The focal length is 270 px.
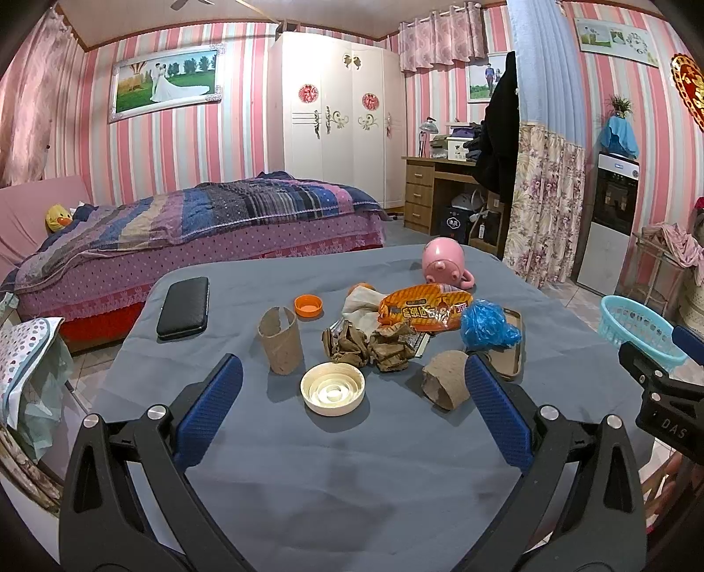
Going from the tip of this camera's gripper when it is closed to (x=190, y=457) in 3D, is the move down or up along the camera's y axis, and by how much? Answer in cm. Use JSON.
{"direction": "down", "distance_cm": 1.9}

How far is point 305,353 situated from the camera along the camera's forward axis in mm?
310

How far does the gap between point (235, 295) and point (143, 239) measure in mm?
854

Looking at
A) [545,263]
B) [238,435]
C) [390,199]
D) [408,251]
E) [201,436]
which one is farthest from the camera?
[390,199]

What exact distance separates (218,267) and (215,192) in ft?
4.706

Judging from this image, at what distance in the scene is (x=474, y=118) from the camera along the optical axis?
7.291 ft

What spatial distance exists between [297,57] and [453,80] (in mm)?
1681

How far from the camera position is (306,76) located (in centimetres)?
216.5

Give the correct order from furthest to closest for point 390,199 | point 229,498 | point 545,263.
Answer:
point 390,199
point 545,263
point 229,498

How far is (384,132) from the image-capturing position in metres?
2.868

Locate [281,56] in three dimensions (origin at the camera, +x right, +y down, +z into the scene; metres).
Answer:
(-0.719, -2.278, 2.001)

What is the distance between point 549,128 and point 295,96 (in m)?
2.270

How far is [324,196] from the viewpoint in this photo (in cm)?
132.7

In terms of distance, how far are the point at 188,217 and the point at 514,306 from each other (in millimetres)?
1229

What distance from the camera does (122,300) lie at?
34.75 inches

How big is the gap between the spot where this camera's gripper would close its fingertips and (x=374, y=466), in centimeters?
12.8

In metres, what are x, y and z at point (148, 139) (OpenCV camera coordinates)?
(-2.180, -1.508, 2.012)

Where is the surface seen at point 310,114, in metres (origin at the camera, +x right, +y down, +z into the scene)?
(-0.414, -1.667, 2.357)

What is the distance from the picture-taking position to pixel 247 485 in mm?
157

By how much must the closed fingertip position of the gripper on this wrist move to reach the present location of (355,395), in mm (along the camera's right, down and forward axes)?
(3, 75, 112)

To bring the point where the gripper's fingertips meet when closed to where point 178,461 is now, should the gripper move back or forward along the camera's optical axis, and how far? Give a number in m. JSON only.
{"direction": "back", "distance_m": 0.078}

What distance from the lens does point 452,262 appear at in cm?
42.6

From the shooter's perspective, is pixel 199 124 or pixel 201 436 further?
pixel 199 124

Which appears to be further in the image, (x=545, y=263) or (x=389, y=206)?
(x=389, y=206)

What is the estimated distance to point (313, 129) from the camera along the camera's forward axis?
8.006ft

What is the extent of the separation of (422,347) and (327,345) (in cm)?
11.8
